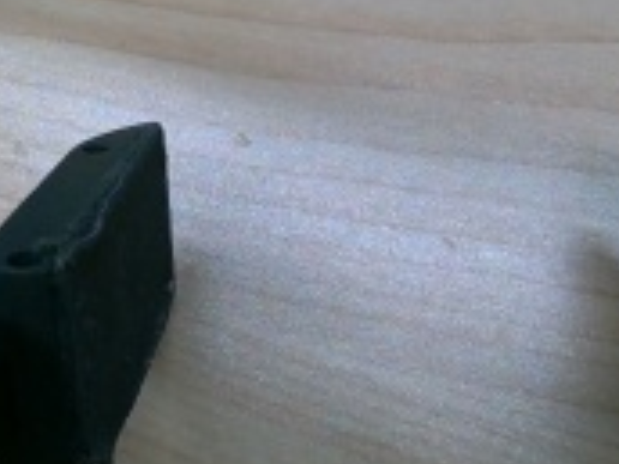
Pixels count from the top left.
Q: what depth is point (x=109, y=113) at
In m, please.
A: Somewhere near 0.119 metres.
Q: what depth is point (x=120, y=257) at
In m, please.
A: Somewhere near 0.077 metres.
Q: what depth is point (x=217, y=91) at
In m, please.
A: Somewhere near 0.120 metres.
